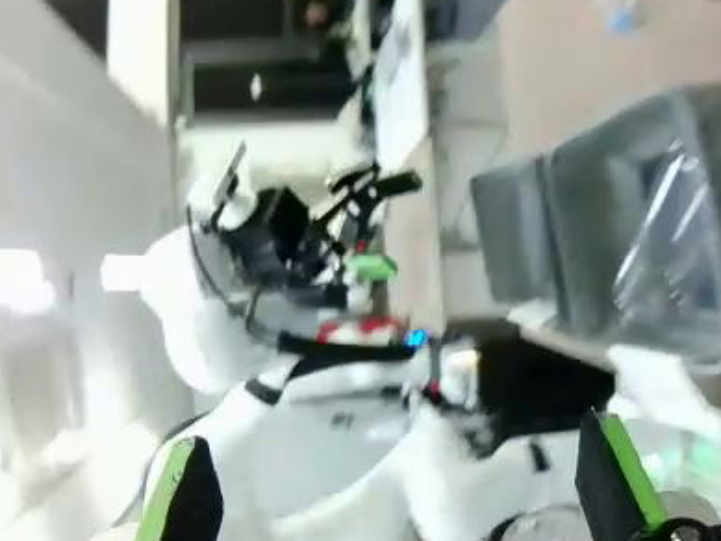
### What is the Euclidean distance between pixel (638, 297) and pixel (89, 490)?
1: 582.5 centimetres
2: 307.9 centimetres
2

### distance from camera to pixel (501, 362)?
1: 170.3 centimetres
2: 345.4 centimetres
1

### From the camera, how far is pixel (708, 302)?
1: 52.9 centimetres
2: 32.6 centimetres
1

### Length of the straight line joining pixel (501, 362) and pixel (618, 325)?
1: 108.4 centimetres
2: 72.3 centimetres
1

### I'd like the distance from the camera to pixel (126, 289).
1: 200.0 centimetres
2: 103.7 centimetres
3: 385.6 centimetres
3

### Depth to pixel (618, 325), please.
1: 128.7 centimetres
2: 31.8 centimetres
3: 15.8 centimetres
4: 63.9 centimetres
4

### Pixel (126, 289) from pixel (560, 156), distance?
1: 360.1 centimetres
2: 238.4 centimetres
1

